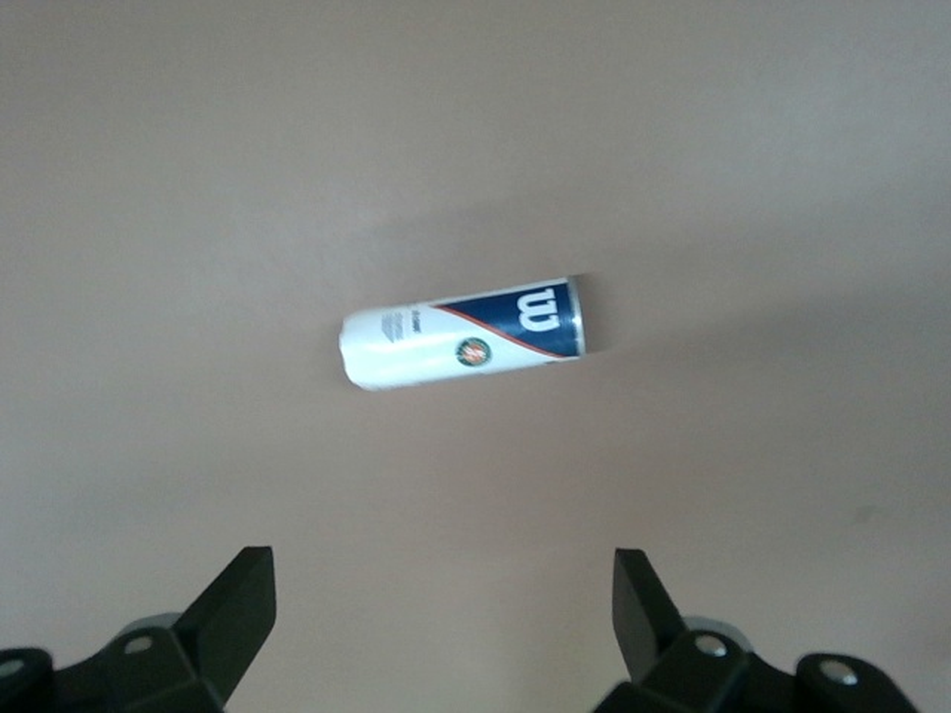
Camera-to-can range (meters)? Number only.
0.483
Ignore everything else; how wide is the can (meters)? Number only.
0.068
Give the true size of the can along its longest axis. Use meters. Number only.
0.209
